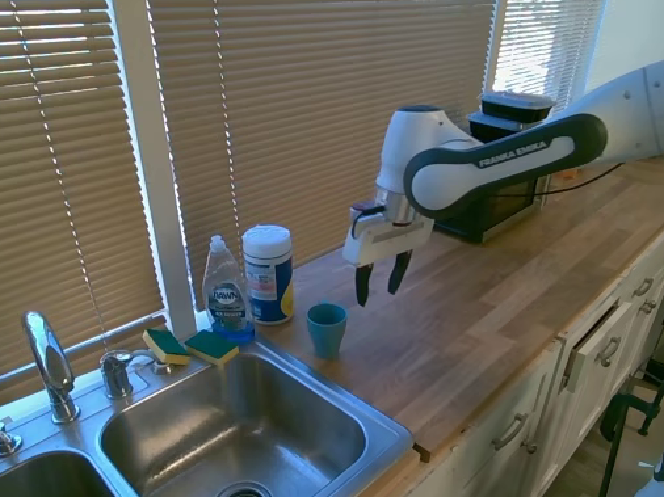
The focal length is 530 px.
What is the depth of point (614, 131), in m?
0.636
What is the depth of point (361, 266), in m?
0.918
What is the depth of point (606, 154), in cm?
64.9
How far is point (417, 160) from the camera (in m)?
0.733
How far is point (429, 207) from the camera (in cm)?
73.7
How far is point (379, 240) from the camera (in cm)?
88.4
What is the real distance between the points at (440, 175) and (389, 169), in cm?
14.5
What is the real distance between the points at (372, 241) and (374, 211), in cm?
5.0
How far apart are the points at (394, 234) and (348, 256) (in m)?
0.095
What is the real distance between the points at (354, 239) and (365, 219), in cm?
3.6
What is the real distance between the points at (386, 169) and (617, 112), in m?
0.328
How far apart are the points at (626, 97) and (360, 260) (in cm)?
42.2
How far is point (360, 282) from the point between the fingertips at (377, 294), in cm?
6.8
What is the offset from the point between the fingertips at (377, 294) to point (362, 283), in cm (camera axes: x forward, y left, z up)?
-5.8, 3.3, 1.9
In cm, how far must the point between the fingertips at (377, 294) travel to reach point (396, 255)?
8.2
